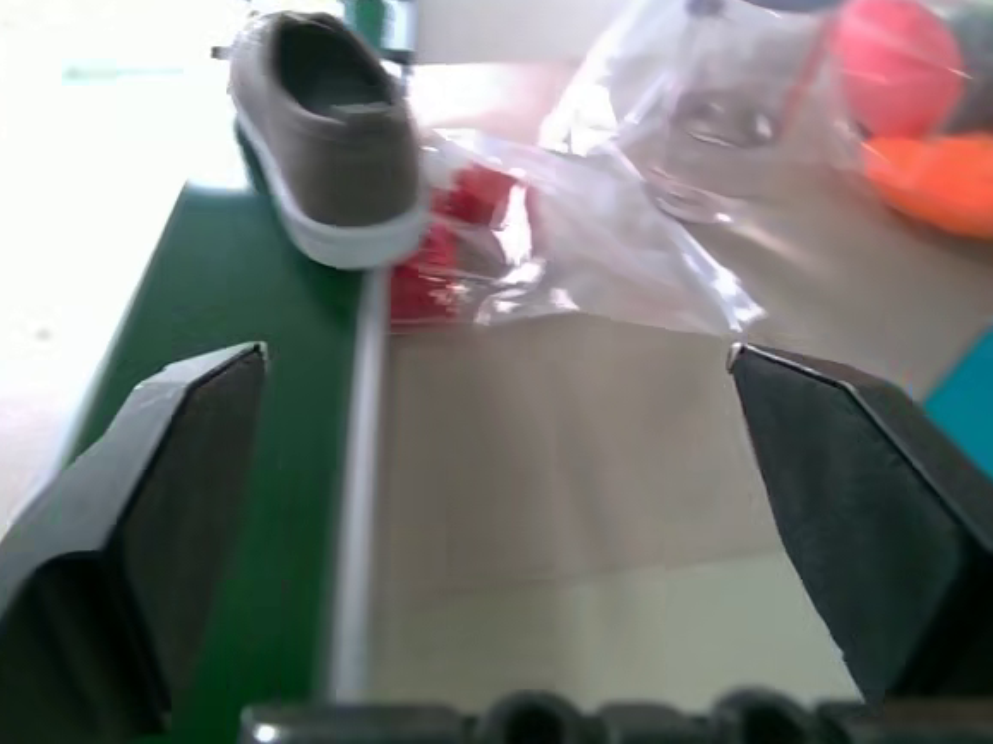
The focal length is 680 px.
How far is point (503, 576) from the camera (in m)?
0.233
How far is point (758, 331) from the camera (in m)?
0.312
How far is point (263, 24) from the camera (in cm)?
22.9
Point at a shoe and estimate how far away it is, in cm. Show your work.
Pixel: (328, 127)
Edge pixels: (275, 15), (392, 263)
Span in pixels = √((392 - 275)² + (263 - 15)²) = 274 px
Physical span ≈ 9.3 cm
Depth = focal length × physical span / span in pixels = 680 × 9.3 / 274 = 23.1 cm
